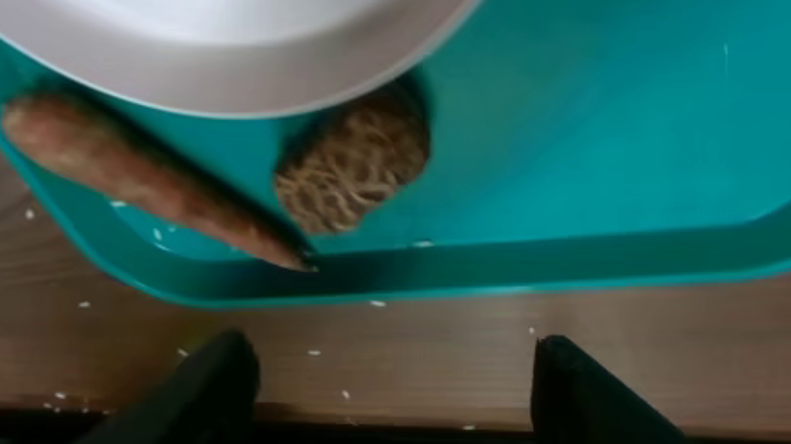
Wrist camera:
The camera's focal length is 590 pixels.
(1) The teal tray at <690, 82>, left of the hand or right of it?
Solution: It's right for the teal tray at <690, 82>.
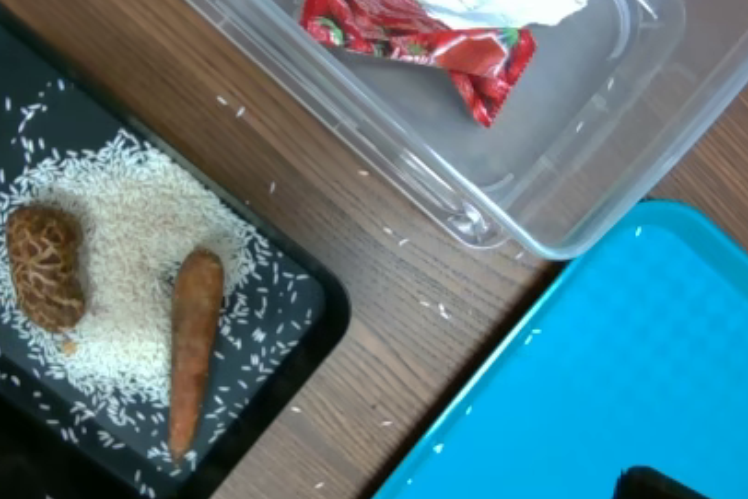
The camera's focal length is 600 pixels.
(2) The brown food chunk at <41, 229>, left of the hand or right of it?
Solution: It's left for the brown food chunk at <41, 229>.
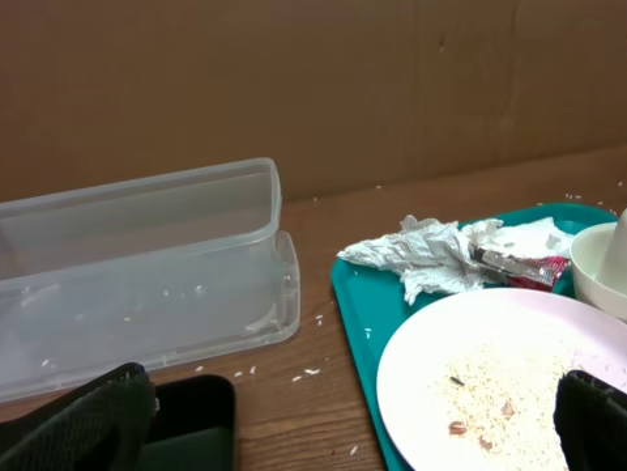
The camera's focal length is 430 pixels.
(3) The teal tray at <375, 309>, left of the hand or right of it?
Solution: It's right for the teal tray at <375, 309>.
